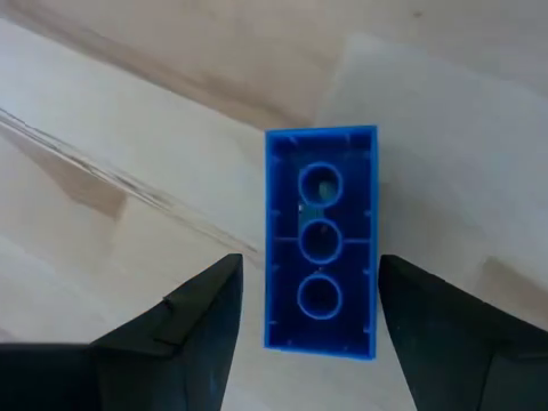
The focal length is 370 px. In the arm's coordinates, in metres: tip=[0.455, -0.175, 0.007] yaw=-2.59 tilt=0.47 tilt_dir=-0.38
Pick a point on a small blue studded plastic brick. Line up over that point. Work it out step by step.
Small blue studded plastic brick: pixel (322, 254)
Where the gripper would land: (317, 273)
Offset right in the image: about 0.003 m
Offset up in the image: about 0.007 m
Image right, in the arm's axes = (cos(yaw), sin(yaw)) = (cos(-2.59), sin(-2.59)) = (-0.852, -0.524)
Image up, in the arm's axes = (-sin(yaw), cos(yaw)) = (0.524, -0.852)
Move = offset right * image right + offset up * image up = 0.003 * (-0.852, -0.524) + 0.007 * (0.524, -0.852) = (0.001, -0.008) m
Target = tip + move = (0.455, -0.175) + (0.001, -0.008) = (0.456, -0.183) m
Length of the move = sqrt(0.001^2 + (-0.008)^2) = 0.008 m
Lined up before the move (within 0.02 m)? 0.008 < 0.02, so yes
